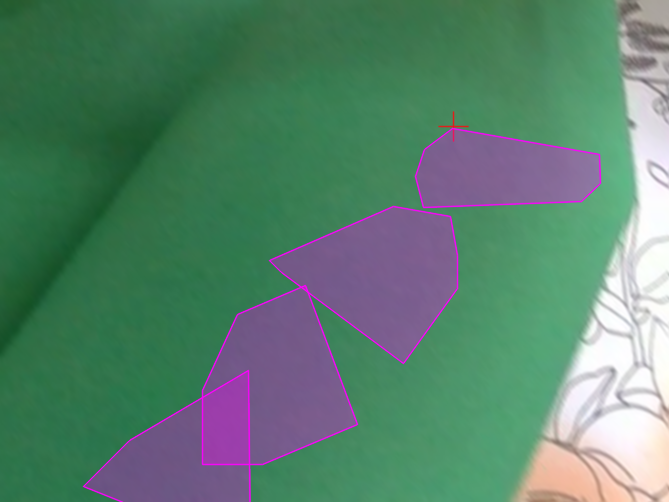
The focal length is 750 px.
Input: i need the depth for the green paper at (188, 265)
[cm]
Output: 6.7 centimeters.
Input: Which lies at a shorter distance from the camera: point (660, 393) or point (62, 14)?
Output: Point (62, 14).
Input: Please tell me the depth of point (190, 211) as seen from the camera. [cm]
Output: 6.9 centimeters.
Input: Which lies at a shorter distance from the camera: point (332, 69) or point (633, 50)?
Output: Point (332, 69).
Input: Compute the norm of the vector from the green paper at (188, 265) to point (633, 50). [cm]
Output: 9.0 centimeters.
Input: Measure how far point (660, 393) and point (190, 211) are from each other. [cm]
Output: 6.8 centimeters.
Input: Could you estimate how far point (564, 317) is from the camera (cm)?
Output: 8.3 centimeters.
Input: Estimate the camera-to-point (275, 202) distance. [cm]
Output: 7.1 centimeters.
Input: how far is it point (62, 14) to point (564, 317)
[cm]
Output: 6.1 centimeters.
